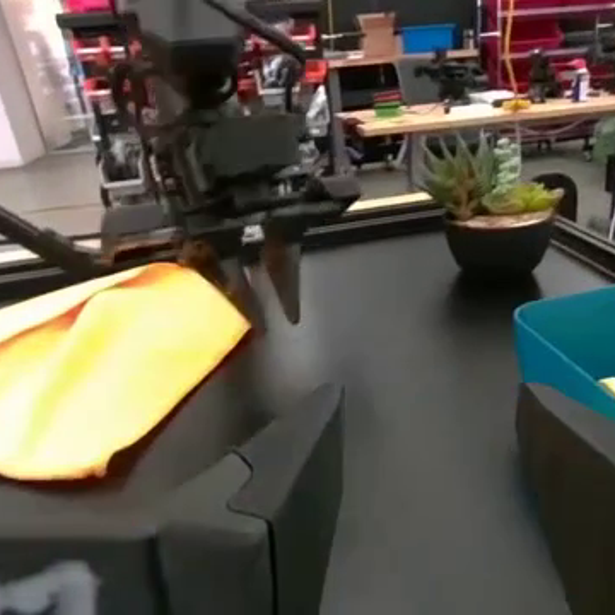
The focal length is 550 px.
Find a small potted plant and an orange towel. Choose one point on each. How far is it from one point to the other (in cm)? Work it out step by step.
Small potted plant: pixel (501, 207), depth ≈ 47.7 cm
Orange towel: pixel (35, 386), depth ≈ 36.2 cm
Offset across the image ≈ 36.1 cm
Depth offset = 47.7 - 36.2 = 11.5 cm
Total distance = √(offset across the image² + depth offset²) = √(36.1² + 11.5²) = 37.9 cm
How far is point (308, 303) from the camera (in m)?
0.490
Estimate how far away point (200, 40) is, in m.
0.318
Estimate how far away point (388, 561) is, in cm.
24.5
